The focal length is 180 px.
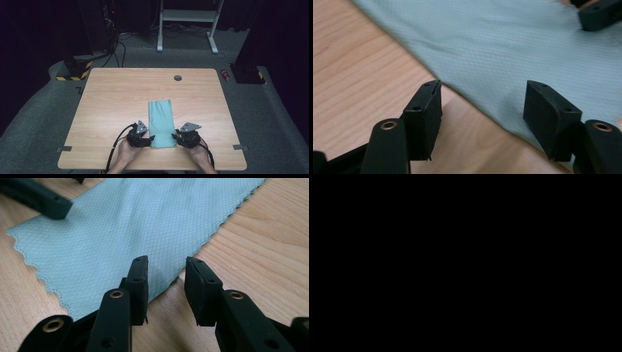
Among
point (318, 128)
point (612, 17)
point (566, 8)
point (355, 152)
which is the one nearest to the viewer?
point (355, 152)

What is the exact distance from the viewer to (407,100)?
114mm

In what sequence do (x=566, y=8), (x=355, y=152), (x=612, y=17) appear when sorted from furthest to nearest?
1. (x=566, y=8)
2. (x=612, y=17)
3. (x=355, y=152)

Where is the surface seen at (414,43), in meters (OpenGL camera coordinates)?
(-0.040, 0.033, -0.134)

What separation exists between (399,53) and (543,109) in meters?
0.105

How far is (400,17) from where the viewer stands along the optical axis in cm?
14.7

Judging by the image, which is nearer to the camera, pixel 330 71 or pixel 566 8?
pixel 330 71

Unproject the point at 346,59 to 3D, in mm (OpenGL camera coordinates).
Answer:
(-88, 20, -127)

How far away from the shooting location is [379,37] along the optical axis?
0.138m

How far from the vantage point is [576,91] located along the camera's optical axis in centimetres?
12.0

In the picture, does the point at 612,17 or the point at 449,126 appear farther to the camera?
the point at 612,17

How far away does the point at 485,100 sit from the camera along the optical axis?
11.4 centimetres

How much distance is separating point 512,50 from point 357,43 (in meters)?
0.119

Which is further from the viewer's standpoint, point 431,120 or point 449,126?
point 449,126

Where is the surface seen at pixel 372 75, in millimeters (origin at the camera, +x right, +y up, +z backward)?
(-65, 8, -121)

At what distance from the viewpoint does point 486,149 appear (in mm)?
101

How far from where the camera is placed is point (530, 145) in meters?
0.103

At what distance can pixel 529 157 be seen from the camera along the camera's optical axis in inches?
3.93

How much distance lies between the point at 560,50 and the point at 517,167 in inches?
3.68

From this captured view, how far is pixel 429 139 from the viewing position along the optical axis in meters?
0.074

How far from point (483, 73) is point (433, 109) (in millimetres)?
56

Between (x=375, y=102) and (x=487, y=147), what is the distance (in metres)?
0.075

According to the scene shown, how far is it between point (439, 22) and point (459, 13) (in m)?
0.020
